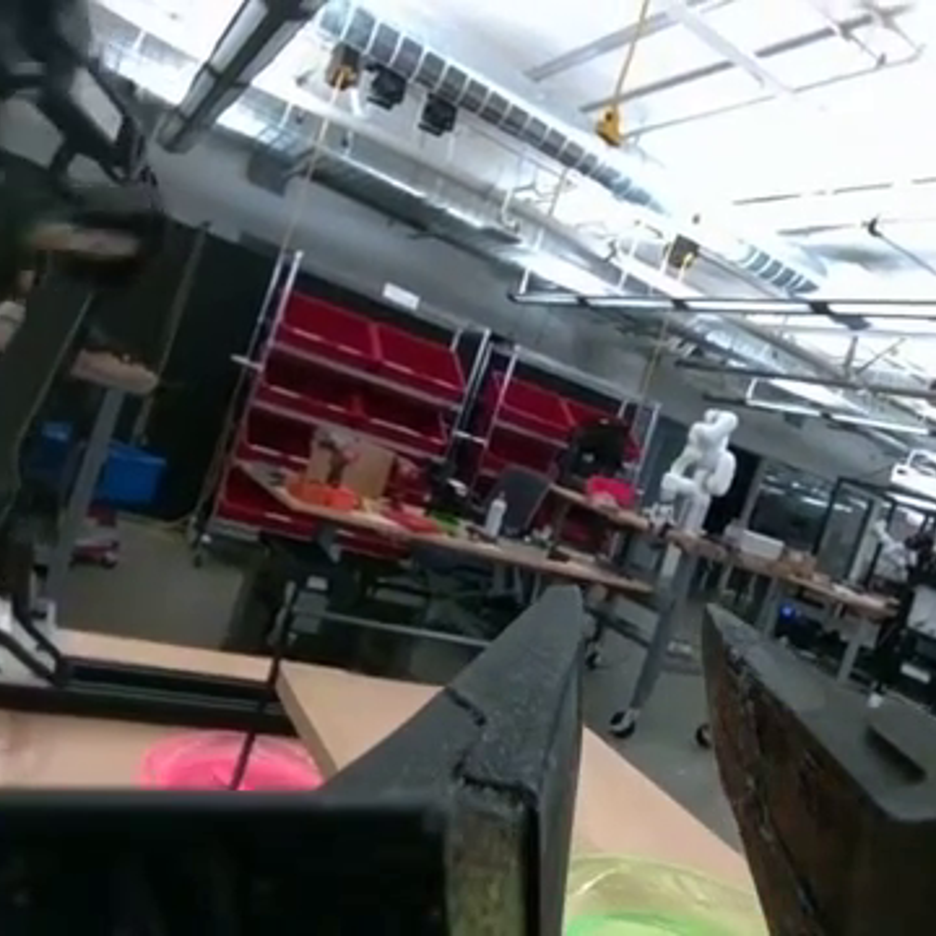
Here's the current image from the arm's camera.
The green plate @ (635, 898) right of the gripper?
yep
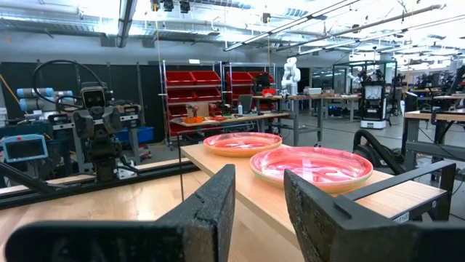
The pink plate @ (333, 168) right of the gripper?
yep
